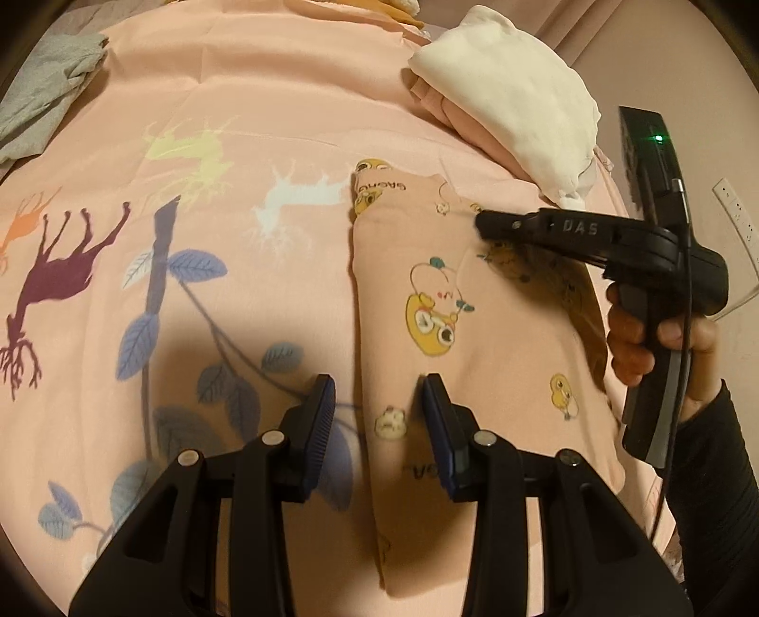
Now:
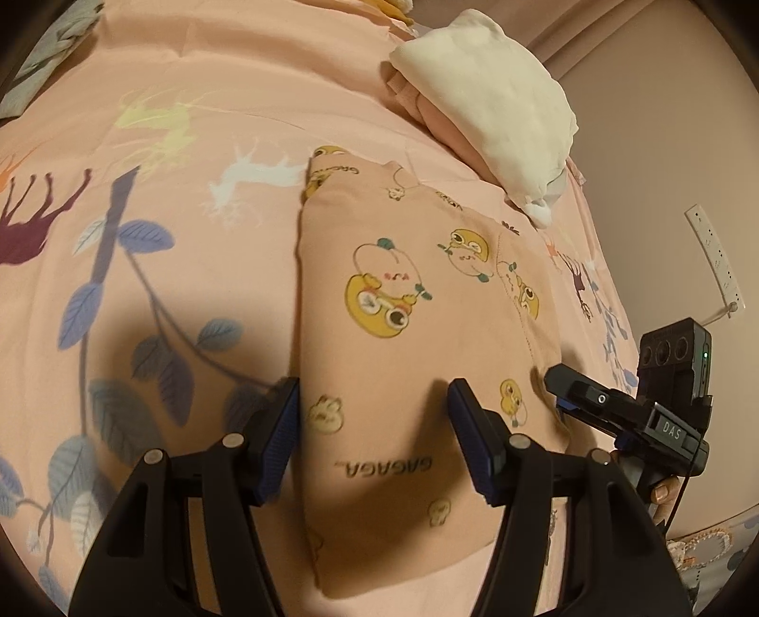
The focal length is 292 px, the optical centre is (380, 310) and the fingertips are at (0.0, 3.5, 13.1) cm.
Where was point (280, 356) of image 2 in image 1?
[343, 374]
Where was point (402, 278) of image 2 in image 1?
[450, 296]
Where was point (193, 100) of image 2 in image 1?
[221, 126]
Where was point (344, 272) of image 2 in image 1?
[403, 291]
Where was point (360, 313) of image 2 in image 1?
[417, 332]
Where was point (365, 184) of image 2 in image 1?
[413, 200]
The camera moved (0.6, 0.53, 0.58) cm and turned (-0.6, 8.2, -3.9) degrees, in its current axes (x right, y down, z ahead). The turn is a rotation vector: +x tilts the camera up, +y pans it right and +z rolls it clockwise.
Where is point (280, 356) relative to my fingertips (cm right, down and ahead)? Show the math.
Same point in image 1: (343, 374)
Lens distortion: too large to triangulate
Depth by eye ≈ 11.4 cm
Right of the camera ≈ -4.1 cm
Down from the camera ≈ 1.9 cm
Offset = (right, down, depth) − fingertips = (-4.1, 1.9, 11.4) − (0.0, 3.5, 13.1) = (-4.1, -1.6, -1.7) cm
Between the fingers? no
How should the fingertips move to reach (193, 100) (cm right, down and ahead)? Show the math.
Same point in image 1: (221, 126)
Lens distortion: too large to triangulate
Depth by eye ≈ 14.1 cm
Right of the camera ≈ -14.1 cm
Down from the camera ≈ -15.8 cm
Offset = (right, down, depth) − fingertips = (-14.1, -15.8, 14.1) − (0.0, 3.5, 13.1) = (-14.1, -19.3, 1.0) cm
Between the fingers? no
